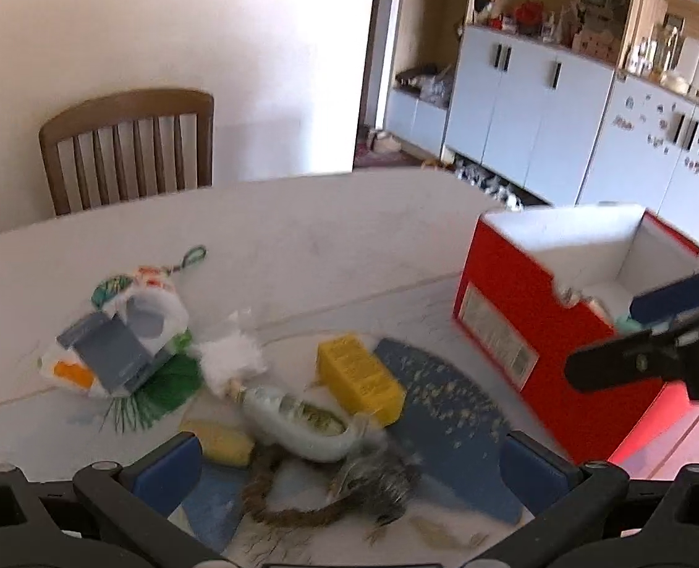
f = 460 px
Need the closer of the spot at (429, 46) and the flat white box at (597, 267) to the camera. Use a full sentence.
This image doesn't seem to have a flat white box in it.
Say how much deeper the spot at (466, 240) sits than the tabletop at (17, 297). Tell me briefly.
Depth difference is 17.8 cm.
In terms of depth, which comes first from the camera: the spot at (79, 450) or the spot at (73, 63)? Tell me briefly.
I'd say the spot at (79, 450).
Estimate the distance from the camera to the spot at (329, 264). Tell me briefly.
Roughly 48.8 cm from the viewpoint.
